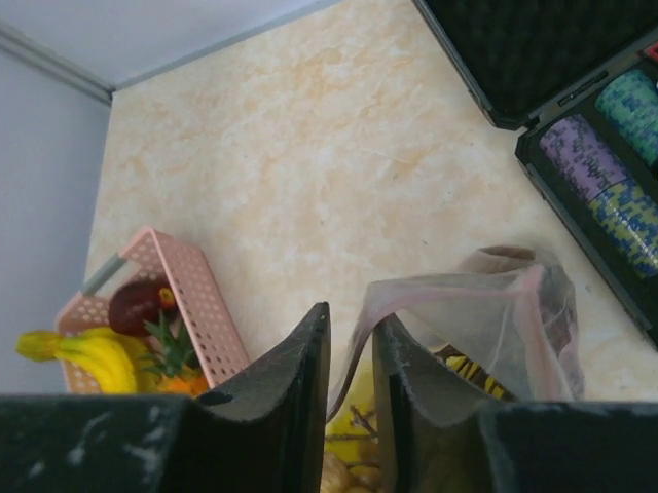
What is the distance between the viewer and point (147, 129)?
749 millimetres

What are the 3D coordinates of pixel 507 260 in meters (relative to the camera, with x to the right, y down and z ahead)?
(0.165, 0.013, 0.398)

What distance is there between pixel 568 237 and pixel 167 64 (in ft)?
2.258

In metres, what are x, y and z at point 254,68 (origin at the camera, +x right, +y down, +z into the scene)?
(-0.105, -0.256, 0.647)

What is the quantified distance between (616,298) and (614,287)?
0.122ft

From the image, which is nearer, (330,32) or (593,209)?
(593,209)

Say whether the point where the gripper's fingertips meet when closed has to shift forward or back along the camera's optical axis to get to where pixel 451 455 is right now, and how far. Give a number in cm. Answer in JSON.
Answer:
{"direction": "back", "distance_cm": 11.0}

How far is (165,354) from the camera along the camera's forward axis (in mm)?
527

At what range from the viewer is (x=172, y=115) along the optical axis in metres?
0.723

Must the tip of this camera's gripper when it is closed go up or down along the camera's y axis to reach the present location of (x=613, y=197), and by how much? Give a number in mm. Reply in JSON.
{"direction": "up", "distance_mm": 57}

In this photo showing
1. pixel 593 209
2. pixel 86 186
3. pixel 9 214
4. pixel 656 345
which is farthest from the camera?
pixel 86 186

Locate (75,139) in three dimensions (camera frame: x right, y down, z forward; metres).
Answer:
(-0.451, -0.192, 0.826)

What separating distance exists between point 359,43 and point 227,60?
0.231m

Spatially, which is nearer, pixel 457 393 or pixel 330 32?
pixel 457 393

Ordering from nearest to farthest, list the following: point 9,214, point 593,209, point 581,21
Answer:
point 593,209, point 581,21, point 9,214

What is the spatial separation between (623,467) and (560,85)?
1.336 ft

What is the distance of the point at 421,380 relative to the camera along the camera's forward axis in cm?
8.3

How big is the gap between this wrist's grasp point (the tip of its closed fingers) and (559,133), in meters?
0.282

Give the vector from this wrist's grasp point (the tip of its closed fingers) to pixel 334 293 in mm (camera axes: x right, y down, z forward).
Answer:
(0, 30, 345)

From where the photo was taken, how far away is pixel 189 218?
0.646 metres

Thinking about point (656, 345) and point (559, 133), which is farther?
point (559, 133)

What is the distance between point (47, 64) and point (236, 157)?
419mm

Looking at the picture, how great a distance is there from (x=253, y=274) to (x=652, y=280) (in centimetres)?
41.7

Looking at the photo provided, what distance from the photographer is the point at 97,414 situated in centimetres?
3.4

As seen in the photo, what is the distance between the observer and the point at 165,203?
2.242 feet

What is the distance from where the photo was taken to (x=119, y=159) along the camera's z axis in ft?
2.532

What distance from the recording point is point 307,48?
0.601 m
